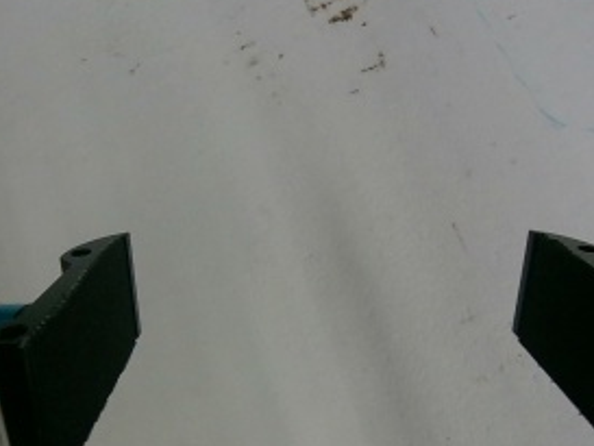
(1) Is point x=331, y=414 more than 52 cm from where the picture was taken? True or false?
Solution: false
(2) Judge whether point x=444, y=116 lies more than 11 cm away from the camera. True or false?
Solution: true
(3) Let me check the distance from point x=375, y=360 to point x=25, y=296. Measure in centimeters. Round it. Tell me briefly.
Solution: Around 19 cm.
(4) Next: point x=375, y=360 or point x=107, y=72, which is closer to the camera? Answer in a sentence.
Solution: I'd say point x=375, y=360.
